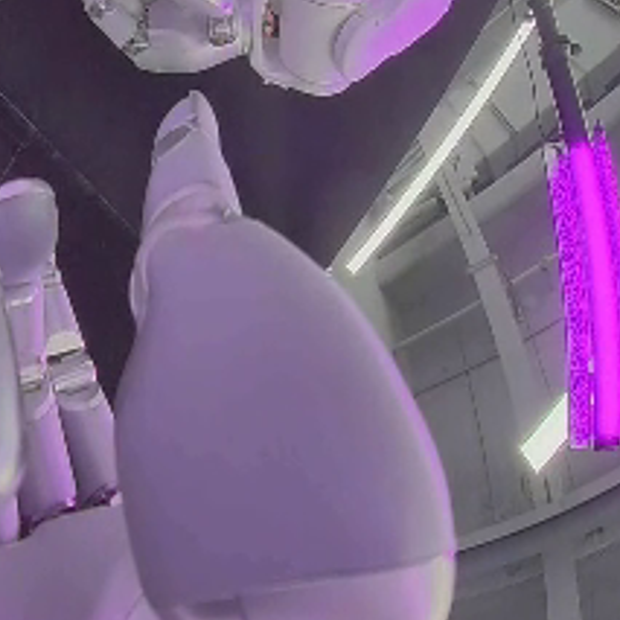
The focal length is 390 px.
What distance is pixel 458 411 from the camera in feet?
9.451

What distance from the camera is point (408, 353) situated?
10.399 ft

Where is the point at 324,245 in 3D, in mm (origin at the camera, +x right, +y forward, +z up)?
(56, 1464, 184)

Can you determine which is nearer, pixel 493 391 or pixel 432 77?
pixel 432 77

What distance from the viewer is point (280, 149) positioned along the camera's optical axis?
1.177m

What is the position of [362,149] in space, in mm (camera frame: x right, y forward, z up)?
(194, 1326, 422)

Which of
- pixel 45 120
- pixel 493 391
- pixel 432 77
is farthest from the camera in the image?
pixel 493 391

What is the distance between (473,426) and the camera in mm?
2784

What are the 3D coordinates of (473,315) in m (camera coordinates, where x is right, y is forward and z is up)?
(1.214, 2.926, -0.047)

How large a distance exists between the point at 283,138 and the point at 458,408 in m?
2.299

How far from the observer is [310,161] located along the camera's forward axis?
1252 millimetres

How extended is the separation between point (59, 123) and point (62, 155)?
0.059 m

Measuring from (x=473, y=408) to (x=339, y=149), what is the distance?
2.113m

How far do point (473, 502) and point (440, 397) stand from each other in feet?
2.151

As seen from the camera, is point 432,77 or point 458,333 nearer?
point 432,77

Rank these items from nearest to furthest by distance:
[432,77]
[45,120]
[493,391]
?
[45,120]
[432,77]
[493,391]

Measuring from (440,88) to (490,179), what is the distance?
2284mm

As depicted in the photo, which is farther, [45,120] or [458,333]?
[458,333]

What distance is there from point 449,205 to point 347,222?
1.760 m

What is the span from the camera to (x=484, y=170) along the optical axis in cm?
336.0

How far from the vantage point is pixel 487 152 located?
132.24 inches

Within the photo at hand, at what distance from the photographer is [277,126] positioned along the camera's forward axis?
3.724ft

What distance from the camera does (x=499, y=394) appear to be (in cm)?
274.9
